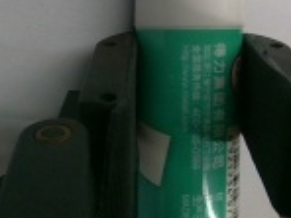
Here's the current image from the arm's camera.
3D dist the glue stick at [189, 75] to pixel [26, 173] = 4 centimeters
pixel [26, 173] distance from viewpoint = 6 centimeters
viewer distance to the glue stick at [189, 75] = 8 centimeters
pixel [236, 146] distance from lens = 9 centimeters
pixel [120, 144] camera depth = 7 centimeters
